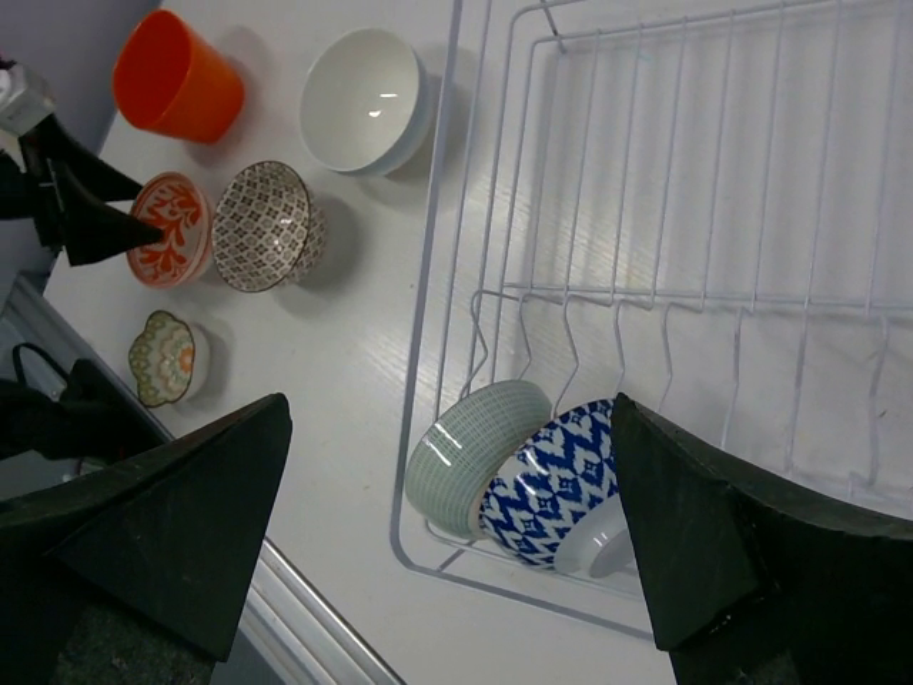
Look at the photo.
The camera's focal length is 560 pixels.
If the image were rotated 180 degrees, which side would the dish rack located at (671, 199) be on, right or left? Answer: left
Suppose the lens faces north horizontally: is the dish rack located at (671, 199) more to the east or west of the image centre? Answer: east
